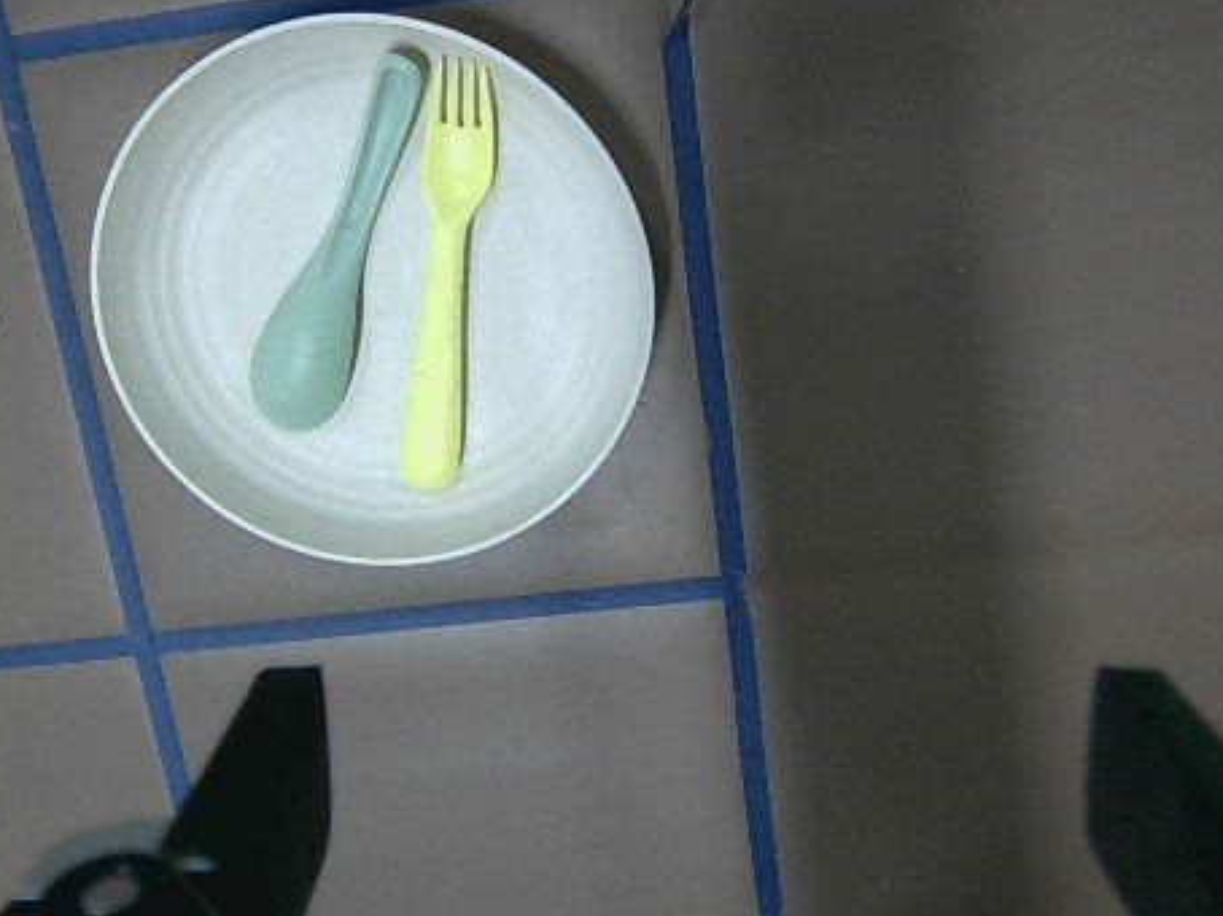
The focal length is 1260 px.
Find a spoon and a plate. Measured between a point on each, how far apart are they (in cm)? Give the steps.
Spoon: at (305, 354), depth ≈ 46.8 cm
Plate: at (227, 173), depth ≈ 46.6 cm
Offset across the image ≈ 7.3 cm
Depth offset = 46.8 - 46.6 = 0.2 cm
Total distance = √(offset across the image² + depth offset²) = √(7.3² + 0.2²) = 7.3 cm
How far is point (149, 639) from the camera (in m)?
0.53
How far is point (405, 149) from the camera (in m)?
0.46
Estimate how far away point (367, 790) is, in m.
0.55
